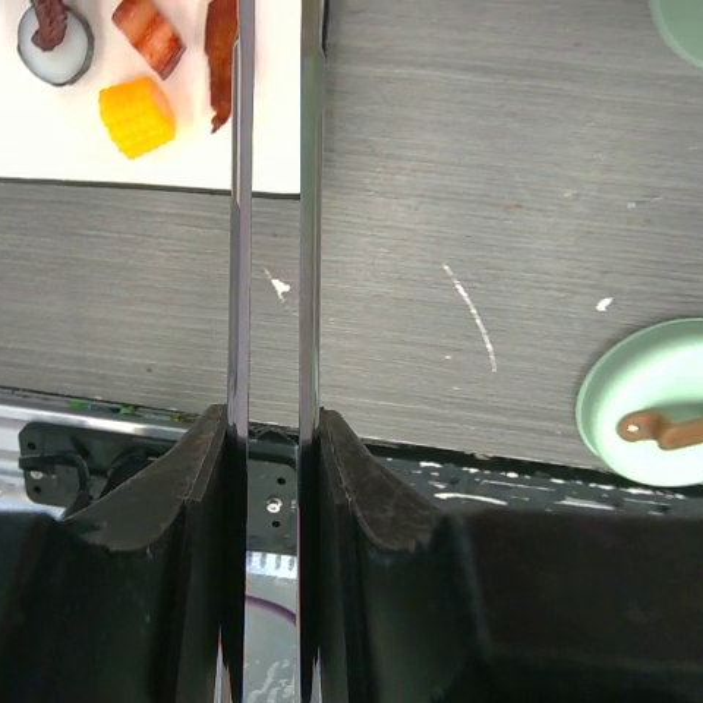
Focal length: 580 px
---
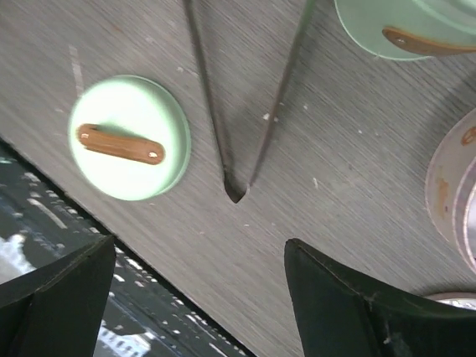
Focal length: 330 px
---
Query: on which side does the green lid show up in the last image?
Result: Left
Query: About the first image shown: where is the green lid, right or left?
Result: Right
